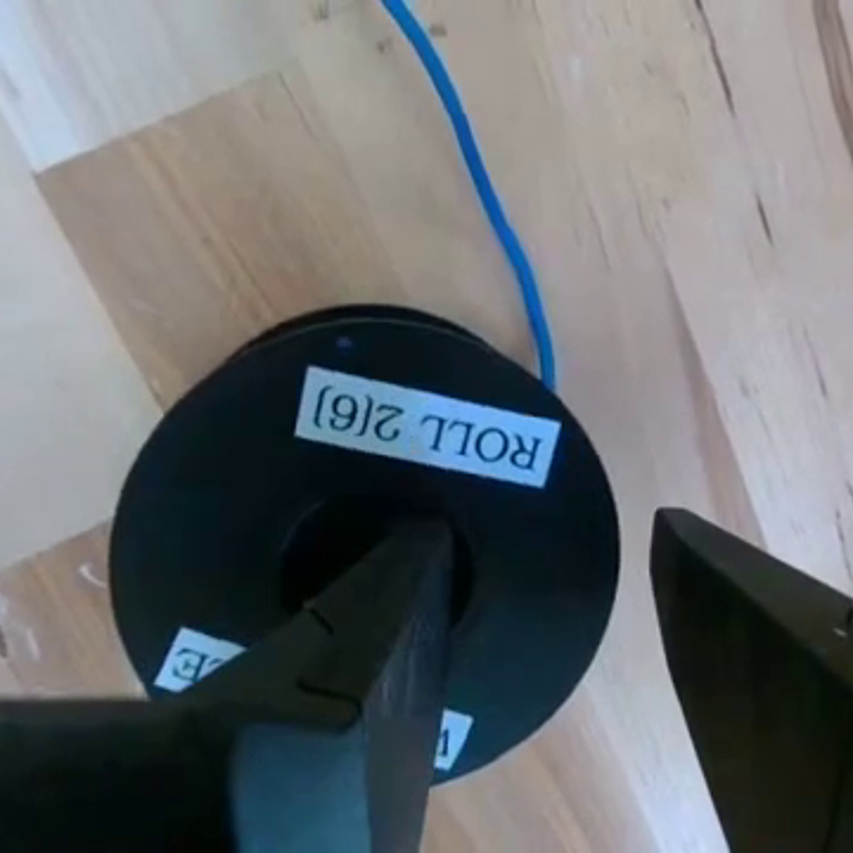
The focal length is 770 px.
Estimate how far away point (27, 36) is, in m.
0.101
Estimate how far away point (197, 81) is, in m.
0.106
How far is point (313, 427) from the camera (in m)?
0.096
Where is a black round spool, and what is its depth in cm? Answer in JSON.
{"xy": [252, 501], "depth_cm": 9.7}
